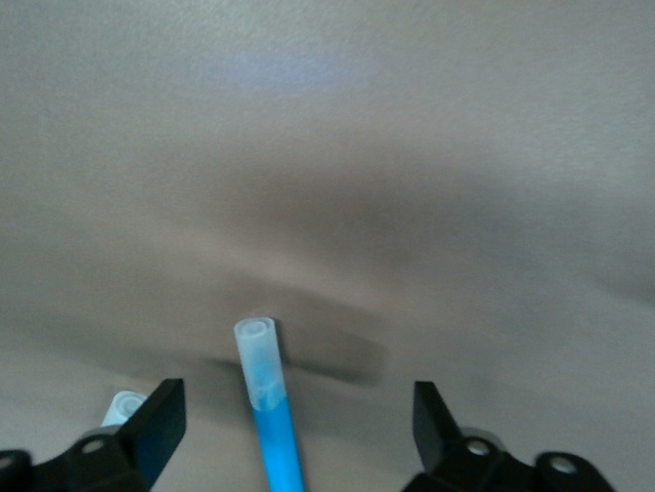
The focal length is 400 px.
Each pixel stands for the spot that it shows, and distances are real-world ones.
Q: Can you estimate how far the spot at pixel (x=543, y=137) is from the spot at pixel (x=22, y=21)?
A: 169 mm
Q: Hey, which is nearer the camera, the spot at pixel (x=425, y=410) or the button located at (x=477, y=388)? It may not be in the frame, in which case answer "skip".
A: skip
Q: Find a blue marker. Give the pixel, then the depth in millimeters. It may not be in the frame, in which case answer "skip".
A: (x=274, y=432), 163 mm
Q: Could you estimate how far the spot at pixel (x=459, y=116) is from the camera?
A: 129 mm
